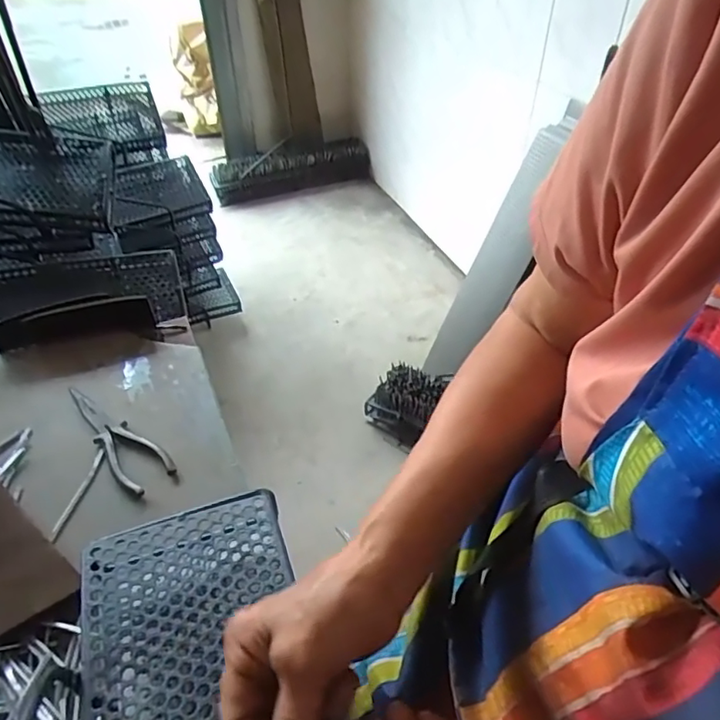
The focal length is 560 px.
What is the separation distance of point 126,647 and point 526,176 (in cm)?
106.2

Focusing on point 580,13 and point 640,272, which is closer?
point 640,272

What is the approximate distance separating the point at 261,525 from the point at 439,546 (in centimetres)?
16.0

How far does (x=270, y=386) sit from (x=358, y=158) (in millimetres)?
1267

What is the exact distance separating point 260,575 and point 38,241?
74.1cm

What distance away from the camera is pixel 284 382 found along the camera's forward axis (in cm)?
134.9

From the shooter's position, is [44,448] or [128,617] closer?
[128,617]

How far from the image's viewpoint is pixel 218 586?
1.311 ft

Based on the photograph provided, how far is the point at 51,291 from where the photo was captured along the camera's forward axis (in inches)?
36.43

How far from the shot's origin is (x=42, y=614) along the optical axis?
45.2 centimetres

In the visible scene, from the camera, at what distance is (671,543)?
0.22 metres

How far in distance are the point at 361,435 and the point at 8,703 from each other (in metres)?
0.91

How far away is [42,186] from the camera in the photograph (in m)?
0.84

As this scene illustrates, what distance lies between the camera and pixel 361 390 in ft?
4.45

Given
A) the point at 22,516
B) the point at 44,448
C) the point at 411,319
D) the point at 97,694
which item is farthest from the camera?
the point at 411,319

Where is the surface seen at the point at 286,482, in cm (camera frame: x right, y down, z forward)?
(-15.6, 26.1, 118.7)

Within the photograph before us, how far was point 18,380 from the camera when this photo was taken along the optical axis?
2.191 feet

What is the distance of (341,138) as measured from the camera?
223.9 centimetres

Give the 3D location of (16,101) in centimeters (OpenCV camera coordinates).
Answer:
(-53.1, -40.0, 86.4)

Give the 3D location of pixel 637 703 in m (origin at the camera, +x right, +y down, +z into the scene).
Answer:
(0.119, 0.147, 0.240)

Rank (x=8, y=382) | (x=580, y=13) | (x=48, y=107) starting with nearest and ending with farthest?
(x=8, y=382), (x=580, y=13), (x=48, y=107)

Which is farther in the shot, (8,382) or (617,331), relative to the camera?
(8,382)

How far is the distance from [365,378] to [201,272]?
0.49m
